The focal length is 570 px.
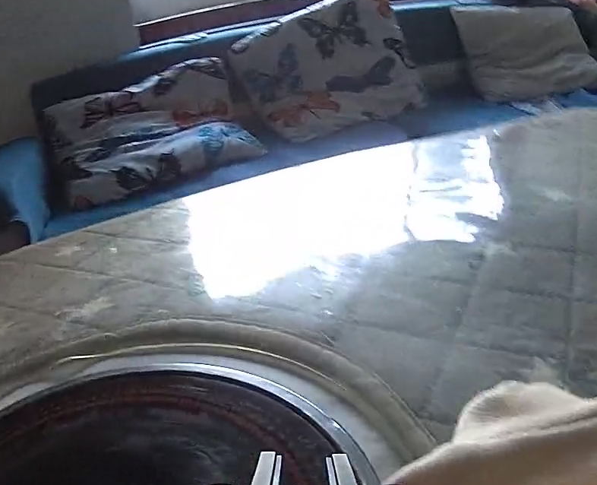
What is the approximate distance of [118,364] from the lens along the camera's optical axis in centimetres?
28.6

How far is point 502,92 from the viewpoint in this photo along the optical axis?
196.7cm

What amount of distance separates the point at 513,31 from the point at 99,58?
154.9 centimetres

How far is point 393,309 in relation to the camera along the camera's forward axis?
0.951 feet

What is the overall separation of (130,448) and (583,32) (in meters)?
2.582

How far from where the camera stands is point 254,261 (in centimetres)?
36.1

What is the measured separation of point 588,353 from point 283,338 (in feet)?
0.490

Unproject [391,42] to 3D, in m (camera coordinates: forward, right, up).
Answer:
(1.925, 0.324, 0.719)

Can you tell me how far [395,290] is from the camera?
12.02 inches

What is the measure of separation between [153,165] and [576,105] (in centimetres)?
140.1

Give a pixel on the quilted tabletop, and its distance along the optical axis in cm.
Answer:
(564, 252), 31.7 cm

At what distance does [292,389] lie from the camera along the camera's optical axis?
24.7cm

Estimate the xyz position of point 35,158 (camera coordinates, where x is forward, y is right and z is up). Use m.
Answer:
(1.540, -0.769, 0.269)

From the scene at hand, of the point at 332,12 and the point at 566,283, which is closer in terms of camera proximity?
the point at 566,283

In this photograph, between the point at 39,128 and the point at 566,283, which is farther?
the point at 39,128

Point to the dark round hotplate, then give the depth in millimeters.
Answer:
(86, 449), 231 millimeters

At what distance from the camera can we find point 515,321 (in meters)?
0.263

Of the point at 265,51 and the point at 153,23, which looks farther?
the point at 153,23

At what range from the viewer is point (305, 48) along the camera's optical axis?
6.057ft
